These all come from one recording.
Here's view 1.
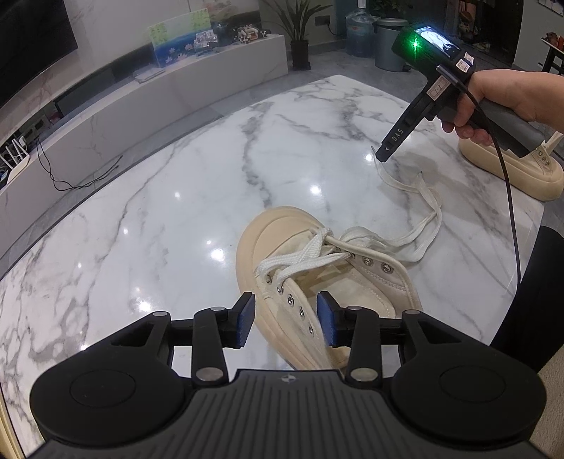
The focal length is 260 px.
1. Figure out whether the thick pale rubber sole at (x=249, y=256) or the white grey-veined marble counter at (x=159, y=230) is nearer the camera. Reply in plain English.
It's the thick pale rubber sole.
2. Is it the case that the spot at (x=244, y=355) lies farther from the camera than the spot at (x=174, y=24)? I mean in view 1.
no
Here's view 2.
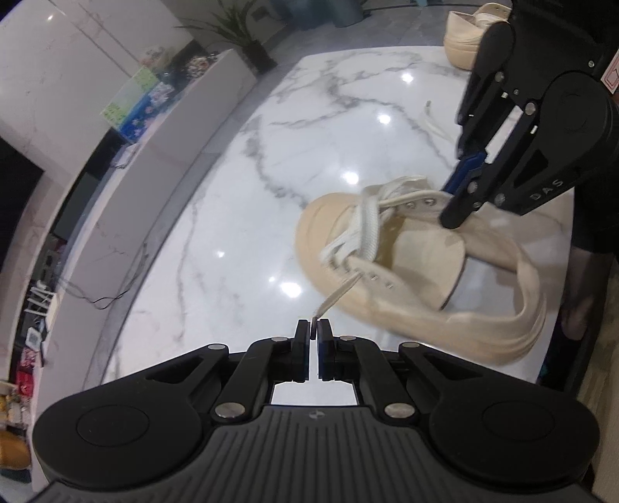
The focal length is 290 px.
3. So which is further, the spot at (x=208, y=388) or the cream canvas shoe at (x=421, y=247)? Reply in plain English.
The cream canvas shoe at (x=421, y=247), it's more distant.
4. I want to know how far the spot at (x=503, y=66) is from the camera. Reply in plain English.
Looks like 11.4 cm.
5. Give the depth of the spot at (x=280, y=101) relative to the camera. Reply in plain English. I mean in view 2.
That's 52.8 cm.
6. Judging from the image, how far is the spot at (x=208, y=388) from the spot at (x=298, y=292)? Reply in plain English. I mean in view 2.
Somewhere around 24.9 cm.
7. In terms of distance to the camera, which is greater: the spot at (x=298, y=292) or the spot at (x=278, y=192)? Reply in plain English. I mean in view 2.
It would be the spot at (x=278, y=192).
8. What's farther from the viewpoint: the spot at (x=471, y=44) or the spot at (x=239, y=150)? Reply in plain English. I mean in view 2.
The spot at (x=239, y=150) is farther.
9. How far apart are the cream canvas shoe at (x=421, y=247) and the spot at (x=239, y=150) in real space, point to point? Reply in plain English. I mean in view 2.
Just about 40.8 cm.
